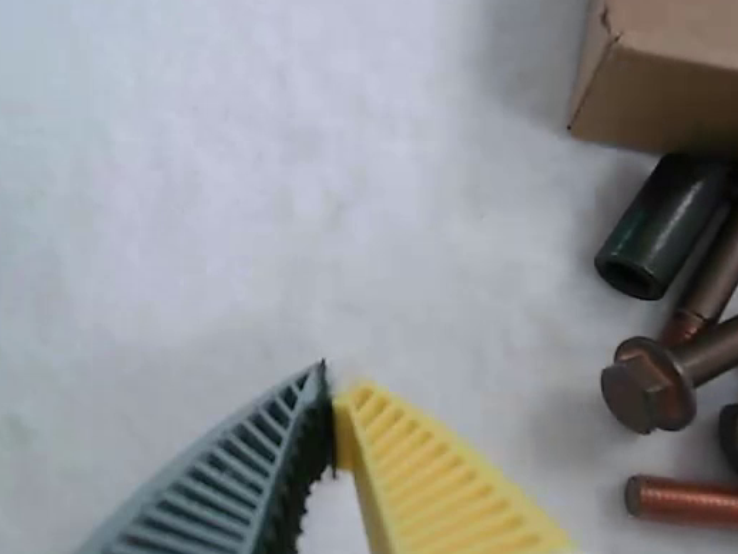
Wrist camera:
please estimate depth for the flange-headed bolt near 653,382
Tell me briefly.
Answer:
Around 13.9 centimetres.
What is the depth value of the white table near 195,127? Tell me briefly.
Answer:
Depth: 18.9 centimetres.
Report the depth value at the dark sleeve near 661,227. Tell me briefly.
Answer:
Roughly 15.9 centimetres.
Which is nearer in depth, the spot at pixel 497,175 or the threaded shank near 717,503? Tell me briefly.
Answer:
The threaded shank near 717,503 is closer.
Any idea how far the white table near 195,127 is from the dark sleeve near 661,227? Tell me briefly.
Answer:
Somewhere around 13.1 centimetres.
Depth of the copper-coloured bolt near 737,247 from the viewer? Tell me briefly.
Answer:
That's 16.0 centimetres.
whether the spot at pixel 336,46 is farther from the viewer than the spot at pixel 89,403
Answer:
yes
